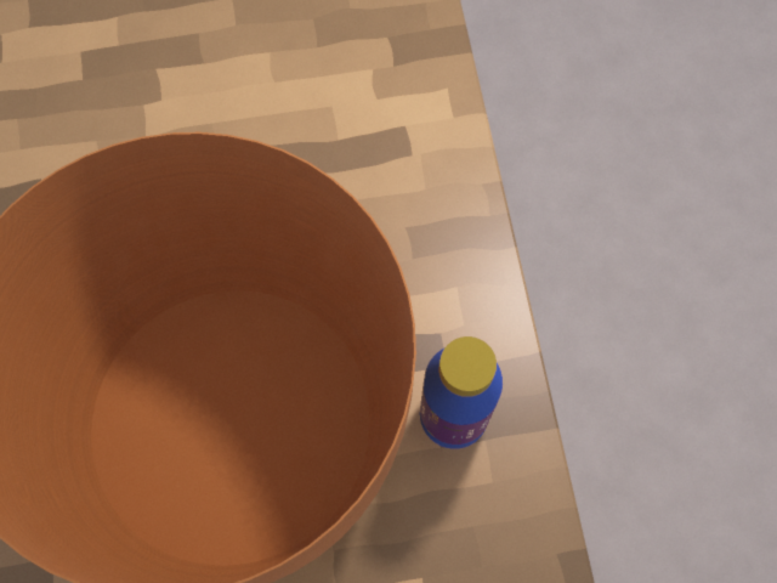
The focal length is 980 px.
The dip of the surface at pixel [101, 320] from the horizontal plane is 75°.
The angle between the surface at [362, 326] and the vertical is 15°.
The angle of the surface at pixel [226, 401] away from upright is 90°.
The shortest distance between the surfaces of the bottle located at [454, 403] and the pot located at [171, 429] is 1 cm.
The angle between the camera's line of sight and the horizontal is 70°.
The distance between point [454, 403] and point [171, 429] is 20 cm.
